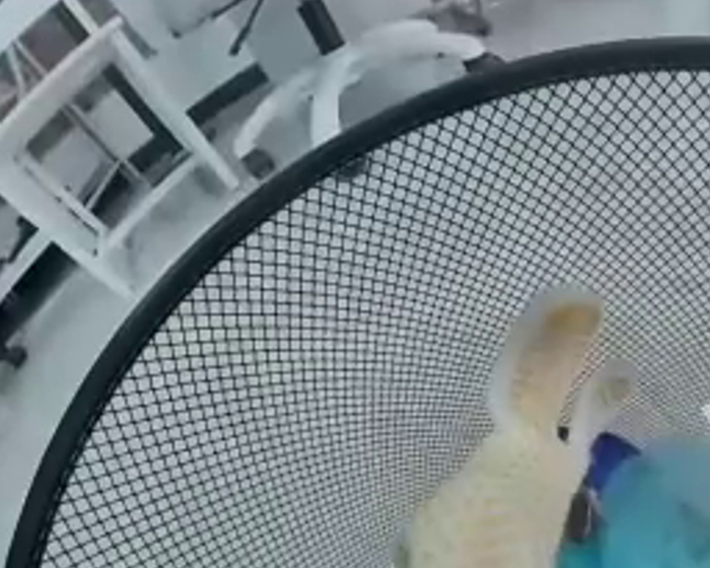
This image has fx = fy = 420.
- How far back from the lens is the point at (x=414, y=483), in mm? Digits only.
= 321
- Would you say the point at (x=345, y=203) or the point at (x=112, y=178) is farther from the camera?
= point at (x=112, y=178)
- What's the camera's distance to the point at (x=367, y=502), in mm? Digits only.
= 333
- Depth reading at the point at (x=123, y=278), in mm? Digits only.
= 1012
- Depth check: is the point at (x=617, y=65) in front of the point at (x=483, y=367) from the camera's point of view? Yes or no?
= Yes
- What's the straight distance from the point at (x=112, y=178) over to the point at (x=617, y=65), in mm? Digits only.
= 2073
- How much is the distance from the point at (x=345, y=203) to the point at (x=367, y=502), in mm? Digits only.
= 477
